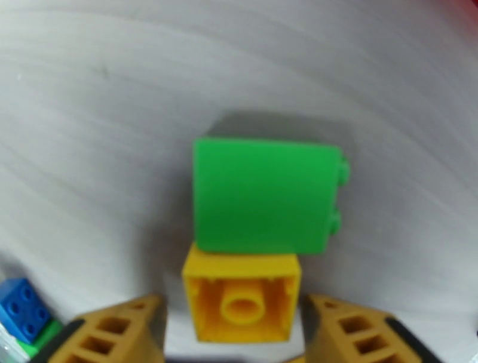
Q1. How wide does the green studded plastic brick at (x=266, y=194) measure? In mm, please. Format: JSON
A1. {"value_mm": 38}

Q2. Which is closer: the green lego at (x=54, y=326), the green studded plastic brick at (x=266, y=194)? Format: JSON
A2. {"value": "green studded plastic brick"}

